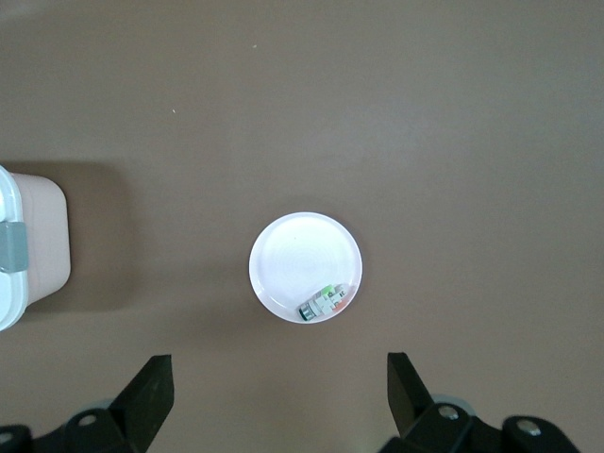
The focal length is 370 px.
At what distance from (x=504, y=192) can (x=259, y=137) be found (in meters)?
0.413

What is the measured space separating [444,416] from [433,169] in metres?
0.543

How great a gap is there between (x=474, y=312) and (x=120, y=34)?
2.450 feet

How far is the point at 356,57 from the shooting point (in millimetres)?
581

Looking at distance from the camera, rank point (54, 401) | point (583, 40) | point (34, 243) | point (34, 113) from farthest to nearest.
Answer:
point (54, 401)
point (34, 113)
point (583, 40)
point (34, 243)

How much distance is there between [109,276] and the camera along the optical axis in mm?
629

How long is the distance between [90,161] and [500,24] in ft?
2.307

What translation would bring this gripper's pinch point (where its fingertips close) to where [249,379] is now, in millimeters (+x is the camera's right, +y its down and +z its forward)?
(-85, 208, 477)

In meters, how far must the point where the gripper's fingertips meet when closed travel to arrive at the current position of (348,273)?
0.458

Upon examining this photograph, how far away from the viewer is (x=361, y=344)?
2.063 ft

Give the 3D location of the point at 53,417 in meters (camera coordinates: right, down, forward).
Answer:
(-0.456, 0.345, 0.658)

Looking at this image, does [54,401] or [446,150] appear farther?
[54,401]

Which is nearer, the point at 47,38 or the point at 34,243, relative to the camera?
the point at 34,243

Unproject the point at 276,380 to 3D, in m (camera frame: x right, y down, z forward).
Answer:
(-0.048, 0.269, 0.640)

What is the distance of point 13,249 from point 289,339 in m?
0.420

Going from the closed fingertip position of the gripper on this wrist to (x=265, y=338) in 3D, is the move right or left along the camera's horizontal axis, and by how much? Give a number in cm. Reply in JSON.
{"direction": "left", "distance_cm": 5.6}

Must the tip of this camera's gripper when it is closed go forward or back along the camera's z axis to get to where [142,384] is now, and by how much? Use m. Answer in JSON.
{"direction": "back", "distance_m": 0.040}

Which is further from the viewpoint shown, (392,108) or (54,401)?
(54,401)

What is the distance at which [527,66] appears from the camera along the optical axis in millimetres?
575

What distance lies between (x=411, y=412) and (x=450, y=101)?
57.4 cm

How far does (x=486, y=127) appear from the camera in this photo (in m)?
0.586

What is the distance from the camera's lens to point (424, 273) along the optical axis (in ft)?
2.011

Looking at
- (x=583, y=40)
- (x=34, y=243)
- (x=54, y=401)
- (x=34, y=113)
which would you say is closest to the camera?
(x=34, y=243)

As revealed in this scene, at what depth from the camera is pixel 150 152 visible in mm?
606

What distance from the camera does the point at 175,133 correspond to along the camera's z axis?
0.602 metres

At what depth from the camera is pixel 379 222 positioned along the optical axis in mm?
607

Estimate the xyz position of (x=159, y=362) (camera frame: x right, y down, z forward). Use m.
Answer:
(-0.056, 0.052, 0.141)
